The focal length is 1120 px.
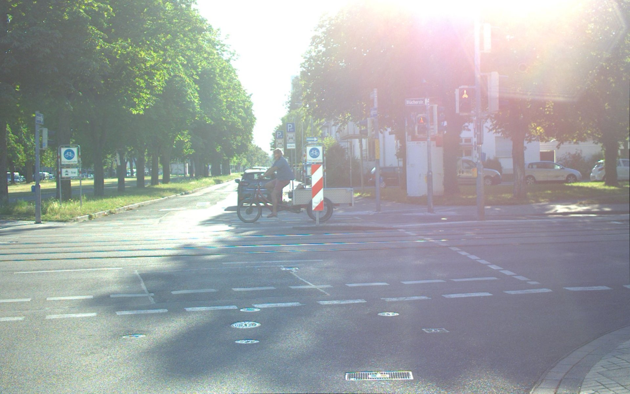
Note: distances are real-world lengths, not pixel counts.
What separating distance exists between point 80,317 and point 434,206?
989 inches

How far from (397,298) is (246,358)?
3.59 m

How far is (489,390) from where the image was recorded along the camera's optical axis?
25.4ft

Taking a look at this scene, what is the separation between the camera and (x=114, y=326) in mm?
10820

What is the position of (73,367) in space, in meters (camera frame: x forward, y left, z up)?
(8.76, 1.86, -1.35)

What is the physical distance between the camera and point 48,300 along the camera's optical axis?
1273cm

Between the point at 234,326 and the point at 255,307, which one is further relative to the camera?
the point at 255,307

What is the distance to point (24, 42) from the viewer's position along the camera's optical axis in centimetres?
3531

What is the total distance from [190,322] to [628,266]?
6837 mm

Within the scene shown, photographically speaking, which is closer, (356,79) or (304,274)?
(304,274)

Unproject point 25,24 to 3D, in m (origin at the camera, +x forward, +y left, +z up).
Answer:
(37.24, 9.52, 5.54)

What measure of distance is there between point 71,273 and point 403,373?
8.24 metres

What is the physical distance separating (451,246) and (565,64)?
15707 millimetres

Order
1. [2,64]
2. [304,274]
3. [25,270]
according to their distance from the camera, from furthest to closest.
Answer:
[2,64]
[25,270]
[304,274]

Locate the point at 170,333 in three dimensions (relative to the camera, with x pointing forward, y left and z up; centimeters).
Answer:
(1026, 130, -127)

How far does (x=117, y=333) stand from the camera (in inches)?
406

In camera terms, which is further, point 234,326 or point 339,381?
point 234,326

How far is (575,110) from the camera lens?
47955 millimetres

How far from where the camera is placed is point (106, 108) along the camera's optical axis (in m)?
59.1

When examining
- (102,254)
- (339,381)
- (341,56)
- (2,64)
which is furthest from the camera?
(341,56)

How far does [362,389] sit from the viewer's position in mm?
7779

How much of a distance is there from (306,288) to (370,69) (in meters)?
32.9

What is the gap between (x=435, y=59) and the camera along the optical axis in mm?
37686
